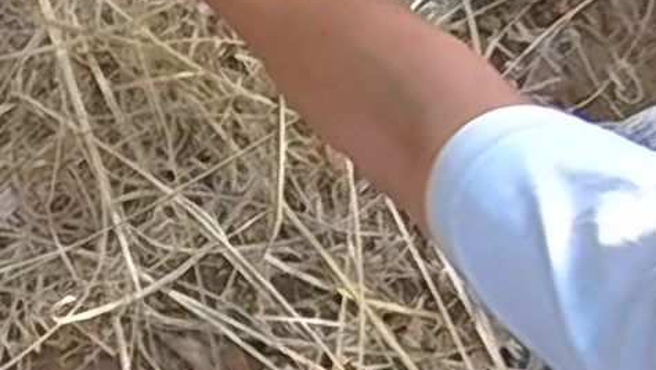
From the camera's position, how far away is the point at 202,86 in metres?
0.763

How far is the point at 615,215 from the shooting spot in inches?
12.39

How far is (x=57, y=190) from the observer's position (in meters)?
0.744

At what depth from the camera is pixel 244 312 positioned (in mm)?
750

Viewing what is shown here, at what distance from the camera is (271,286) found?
749 mm

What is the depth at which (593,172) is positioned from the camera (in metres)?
0.337

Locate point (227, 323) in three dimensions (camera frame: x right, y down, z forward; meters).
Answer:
(-0.082, 0.112, 0.744)

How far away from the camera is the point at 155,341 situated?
28.94 inches

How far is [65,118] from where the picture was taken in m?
0.742

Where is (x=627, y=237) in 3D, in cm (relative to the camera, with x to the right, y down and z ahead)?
(9.0, 1.6, 30.3)

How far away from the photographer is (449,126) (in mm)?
407

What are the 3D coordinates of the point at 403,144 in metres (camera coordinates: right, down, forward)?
(0.033, -0.018, 0.427)

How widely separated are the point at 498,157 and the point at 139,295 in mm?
443
